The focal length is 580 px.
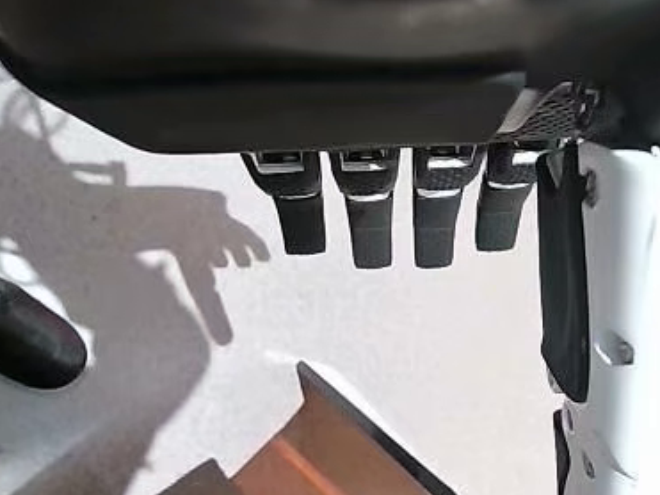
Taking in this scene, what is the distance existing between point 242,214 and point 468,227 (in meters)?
0.26

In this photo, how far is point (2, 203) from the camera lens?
0.50 m

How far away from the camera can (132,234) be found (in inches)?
21.09

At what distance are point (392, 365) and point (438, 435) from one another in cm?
10.8

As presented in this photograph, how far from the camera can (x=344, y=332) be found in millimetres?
605

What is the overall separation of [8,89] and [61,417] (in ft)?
0.88

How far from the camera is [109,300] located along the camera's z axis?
0.53m

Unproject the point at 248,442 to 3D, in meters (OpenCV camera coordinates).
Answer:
(-0.080, 0.193, 0.568)

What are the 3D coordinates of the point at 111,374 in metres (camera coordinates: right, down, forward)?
(-0.190, 0.113, 0.526)

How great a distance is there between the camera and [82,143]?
0.52m

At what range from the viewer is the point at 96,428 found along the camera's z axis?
0.52 m

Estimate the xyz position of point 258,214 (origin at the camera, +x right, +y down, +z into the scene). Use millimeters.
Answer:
(-67, -30, 574)

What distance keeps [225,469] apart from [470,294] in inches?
12.89

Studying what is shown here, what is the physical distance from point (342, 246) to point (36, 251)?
0.27 meters

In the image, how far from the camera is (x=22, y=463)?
0.50 metres

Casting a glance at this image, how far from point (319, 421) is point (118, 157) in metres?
0.31

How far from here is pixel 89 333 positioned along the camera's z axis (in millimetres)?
521

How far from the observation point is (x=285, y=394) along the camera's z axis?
583 millimetres
